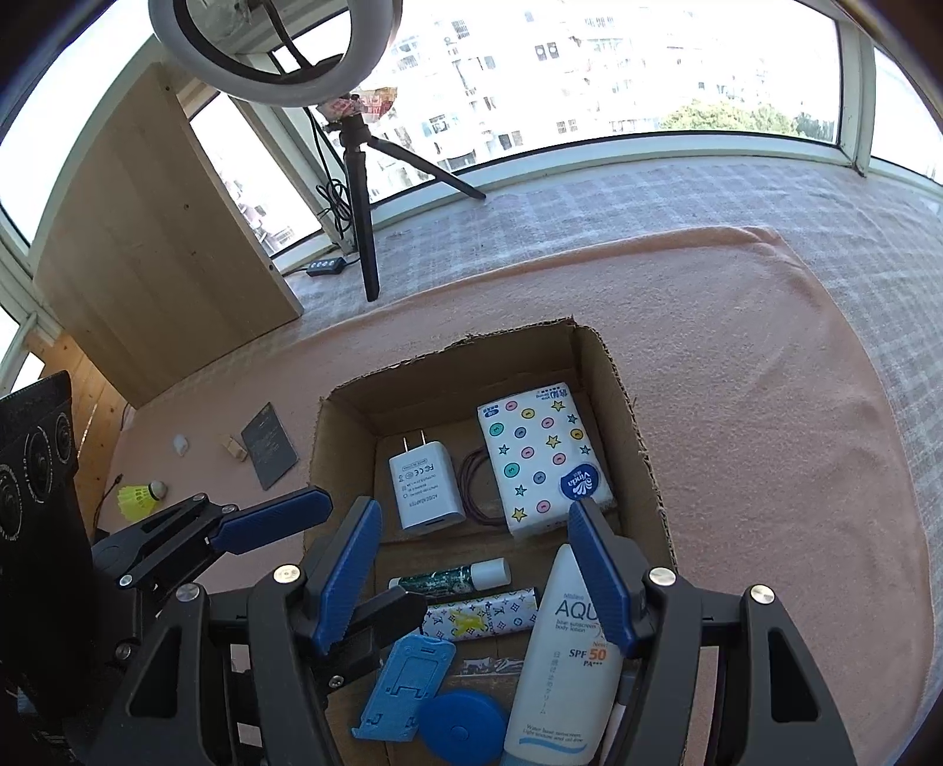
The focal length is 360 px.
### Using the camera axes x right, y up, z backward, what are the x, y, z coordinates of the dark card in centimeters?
-19.5, -3.5, -31.0

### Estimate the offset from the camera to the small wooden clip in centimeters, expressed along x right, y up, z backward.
-24.1, -4.0, -31.2

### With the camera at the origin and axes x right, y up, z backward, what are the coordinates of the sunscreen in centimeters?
4.3, -11.3, -13.1

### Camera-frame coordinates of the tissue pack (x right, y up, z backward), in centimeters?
3.5, -2.4, -18.1

